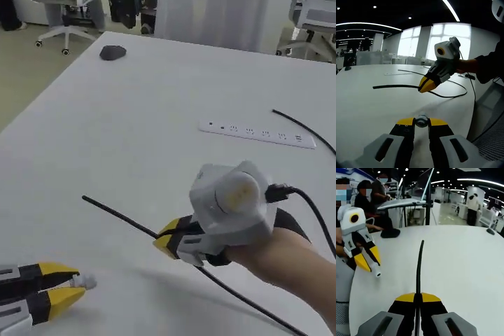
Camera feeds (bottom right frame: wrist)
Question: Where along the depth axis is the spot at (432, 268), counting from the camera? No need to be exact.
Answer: Relative to the camera, the spot at (432, 268) sits at a depth of 237 mm.

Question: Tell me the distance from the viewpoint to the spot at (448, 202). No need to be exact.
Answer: The spot at (448, 202) is at a depth of 4549 mm.

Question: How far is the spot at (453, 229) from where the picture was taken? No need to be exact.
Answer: The z-distance from the camera to the spot at (453, 229) is 479 mm.

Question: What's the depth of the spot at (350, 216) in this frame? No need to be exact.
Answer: The image puts the spot at (350, 216) at a depth of 130 mm.

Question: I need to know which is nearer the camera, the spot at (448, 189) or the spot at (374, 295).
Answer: Comparing the spot at (448, 189) with the spot at (374, 295), the nearer to the camera is the spot at (374, 295).

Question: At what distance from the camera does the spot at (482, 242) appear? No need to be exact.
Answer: Relative to the camera, the spot at (482, 242) sits at a depth of 379 mm.

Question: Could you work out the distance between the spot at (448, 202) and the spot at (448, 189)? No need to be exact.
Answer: Taking depth into account, the spot at (448, 202) and the spot at (448, 189) are 971 mm apart.

